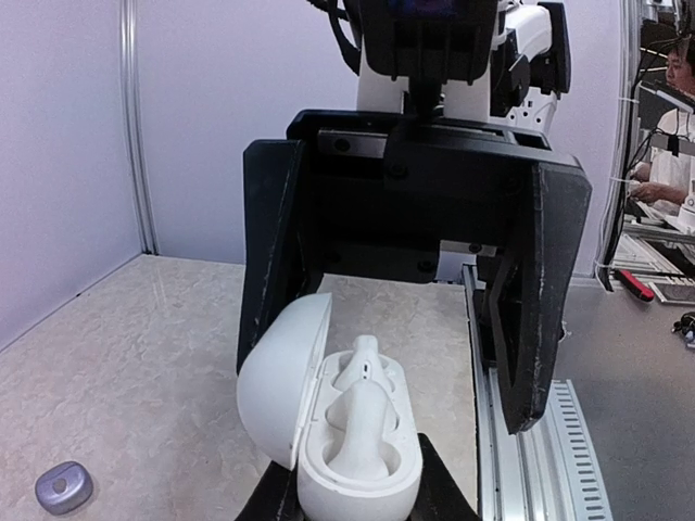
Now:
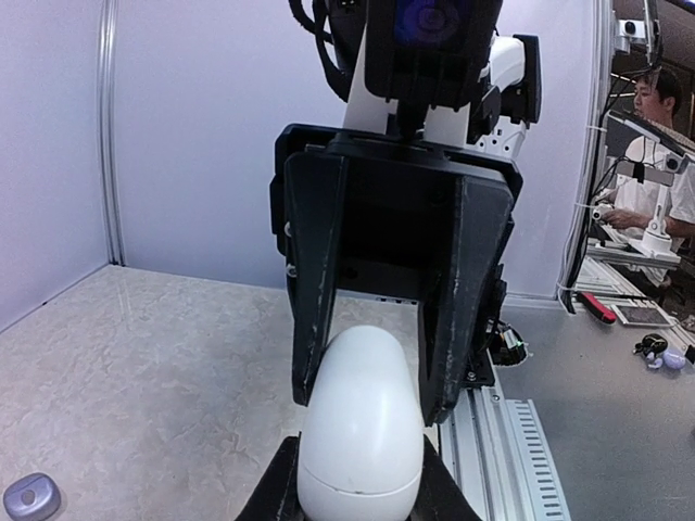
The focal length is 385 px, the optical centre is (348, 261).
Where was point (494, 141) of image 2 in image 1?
[525, 113]
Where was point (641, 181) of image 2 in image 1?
[675, 154]
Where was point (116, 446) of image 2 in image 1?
[149, 433]
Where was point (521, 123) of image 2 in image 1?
[552, 93]
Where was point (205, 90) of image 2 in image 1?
[231, 76]
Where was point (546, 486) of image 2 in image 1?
[585, 470]
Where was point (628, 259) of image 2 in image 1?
[664, 236]
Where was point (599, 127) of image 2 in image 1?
[632, 99]
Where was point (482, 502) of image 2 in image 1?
[520, 487]
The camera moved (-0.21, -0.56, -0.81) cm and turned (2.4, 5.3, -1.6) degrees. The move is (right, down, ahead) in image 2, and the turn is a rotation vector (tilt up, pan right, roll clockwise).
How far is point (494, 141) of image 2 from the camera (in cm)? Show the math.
Match in image 1: (525, 113)
Lens distortion: too large to triangulate
Depth ≈ 43.6 cm
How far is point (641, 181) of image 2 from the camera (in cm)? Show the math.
Match in image 1: (675, 154)
Lens distortion: too large to triangulate
Depth ≈ 60.6 cm
